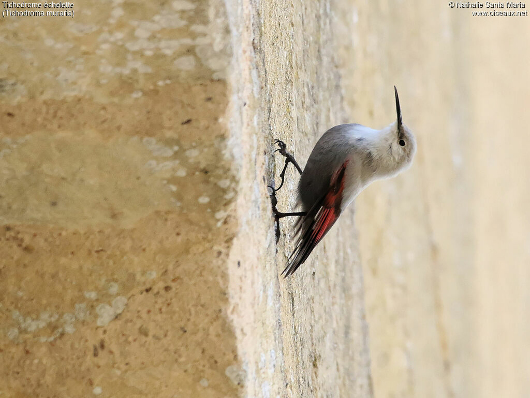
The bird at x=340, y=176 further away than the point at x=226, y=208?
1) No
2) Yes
2
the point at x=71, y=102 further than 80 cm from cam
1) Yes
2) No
2
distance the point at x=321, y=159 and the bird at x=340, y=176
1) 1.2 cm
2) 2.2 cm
2
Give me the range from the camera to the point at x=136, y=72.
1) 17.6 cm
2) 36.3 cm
2
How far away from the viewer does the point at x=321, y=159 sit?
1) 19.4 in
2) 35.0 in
1
